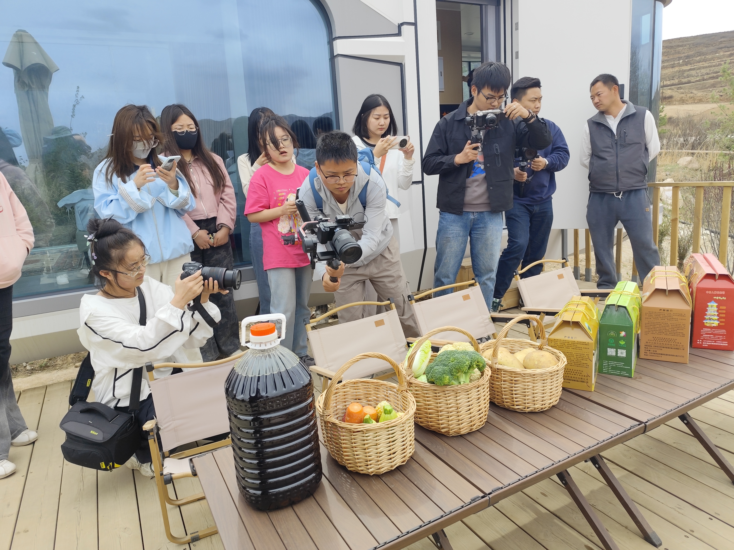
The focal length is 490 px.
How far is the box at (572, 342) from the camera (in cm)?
163.6
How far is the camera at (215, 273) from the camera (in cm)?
195.0
